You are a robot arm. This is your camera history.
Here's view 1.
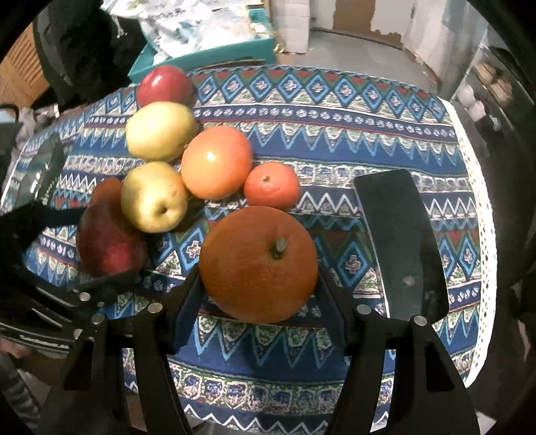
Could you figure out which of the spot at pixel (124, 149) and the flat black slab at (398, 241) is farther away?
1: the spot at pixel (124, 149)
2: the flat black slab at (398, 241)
1
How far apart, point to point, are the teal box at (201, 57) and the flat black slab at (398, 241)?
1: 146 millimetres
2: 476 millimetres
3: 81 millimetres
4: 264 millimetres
2
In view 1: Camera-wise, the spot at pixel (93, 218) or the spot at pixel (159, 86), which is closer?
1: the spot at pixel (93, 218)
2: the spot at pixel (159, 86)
1
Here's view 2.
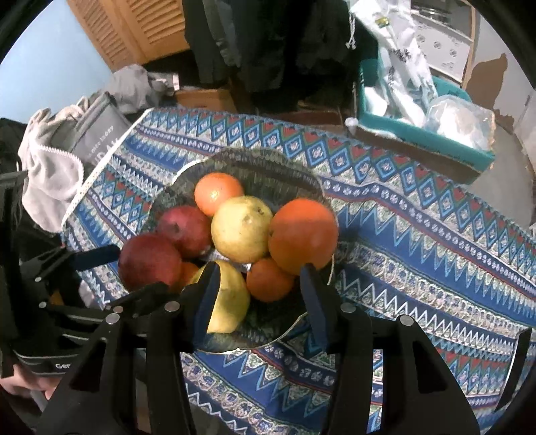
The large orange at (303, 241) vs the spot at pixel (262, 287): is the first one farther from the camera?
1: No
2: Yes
1
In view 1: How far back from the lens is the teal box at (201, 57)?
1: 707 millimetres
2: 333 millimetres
2
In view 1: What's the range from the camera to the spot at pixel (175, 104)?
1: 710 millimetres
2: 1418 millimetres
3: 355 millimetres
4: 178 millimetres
4
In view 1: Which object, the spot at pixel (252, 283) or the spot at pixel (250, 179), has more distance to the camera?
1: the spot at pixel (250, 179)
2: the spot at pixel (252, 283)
1
